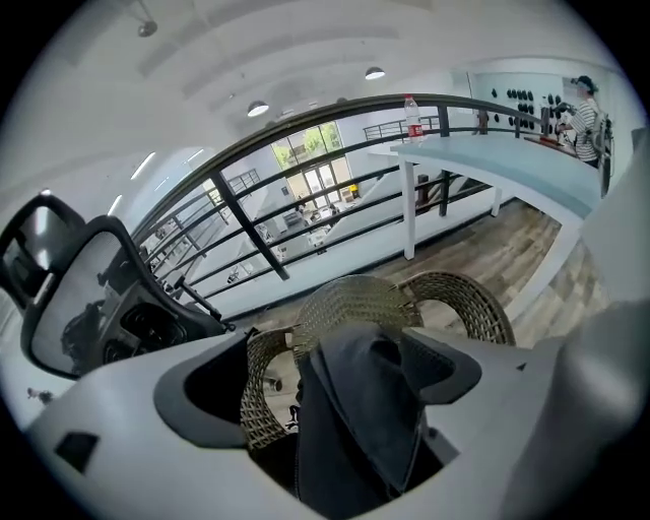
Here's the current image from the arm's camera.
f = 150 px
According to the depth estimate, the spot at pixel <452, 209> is 44.6 inches from the camera.
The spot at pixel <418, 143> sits 20.0 inches from the camera.
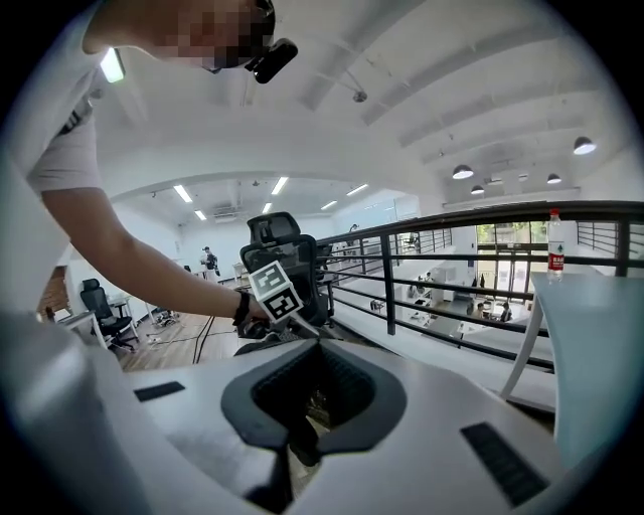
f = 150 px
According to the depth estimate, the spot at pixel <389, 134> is 123.2 inches from the camera.
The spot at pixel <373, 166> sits 120.4 inches from the camera.
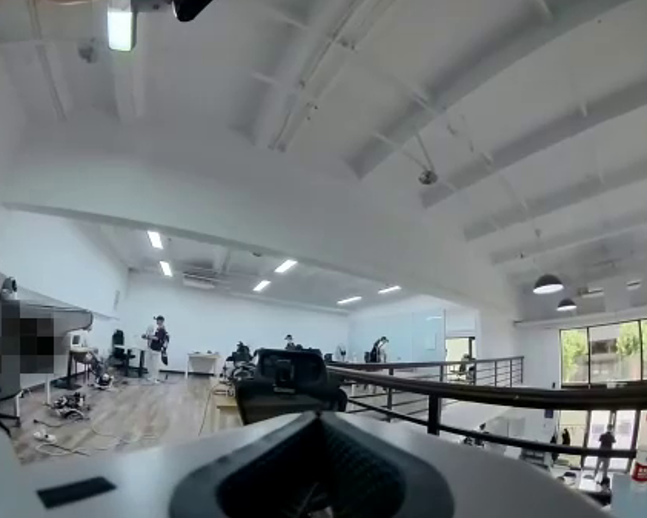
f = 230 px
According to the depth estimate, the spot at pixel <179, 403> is 123.2 inches from the camera.
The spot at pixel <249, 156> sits 100.4 inches from the camera.
